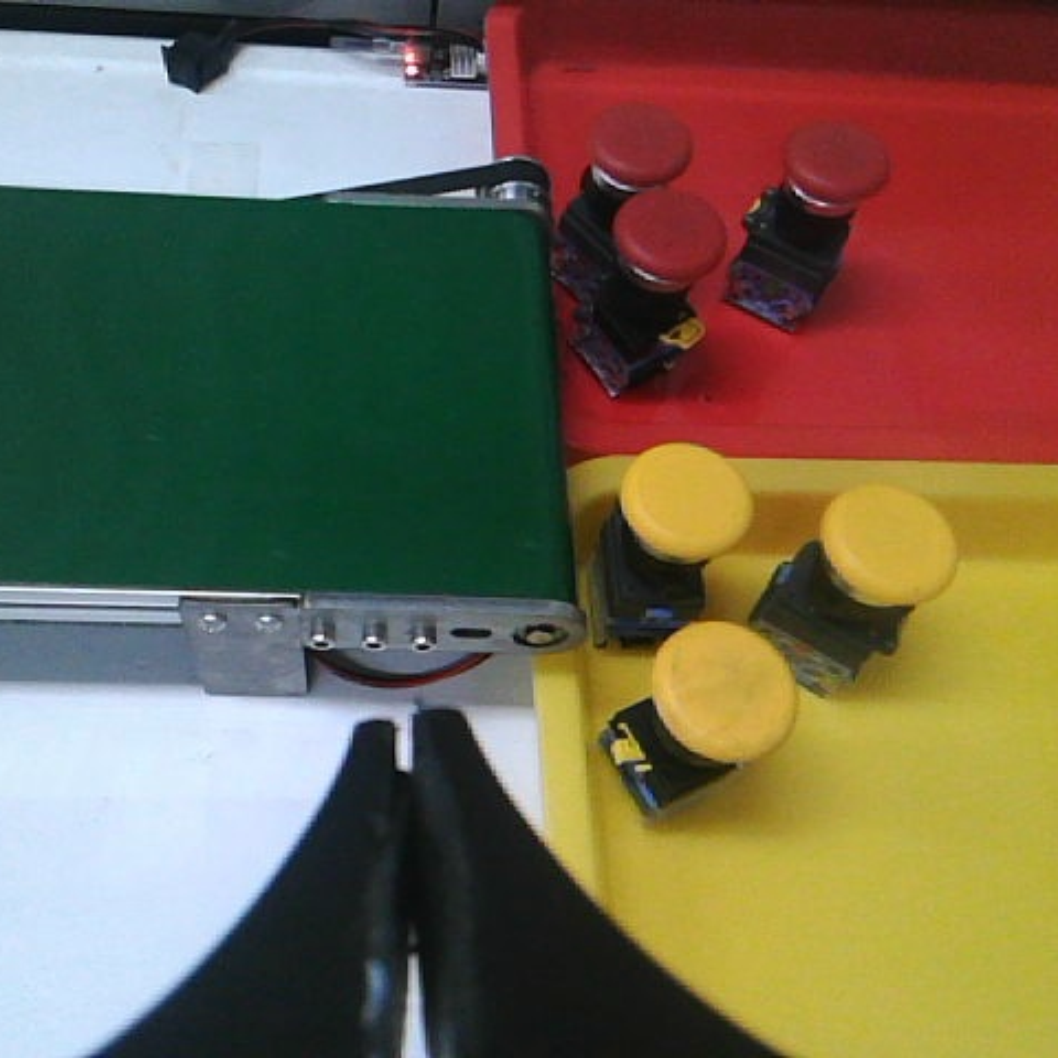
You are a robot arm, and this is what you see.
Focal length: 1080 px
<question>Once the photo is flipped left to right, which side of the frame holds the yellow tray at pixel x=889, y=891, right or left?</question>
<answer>left</answer>
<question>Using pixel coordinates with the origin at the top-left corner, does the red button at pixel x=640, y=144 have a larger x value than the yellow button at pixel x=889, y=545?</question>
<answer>no</answer>
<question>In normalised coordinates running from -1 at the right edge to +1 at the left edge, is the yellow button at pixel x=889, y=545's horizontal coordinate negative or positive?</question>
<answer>negative</answer>
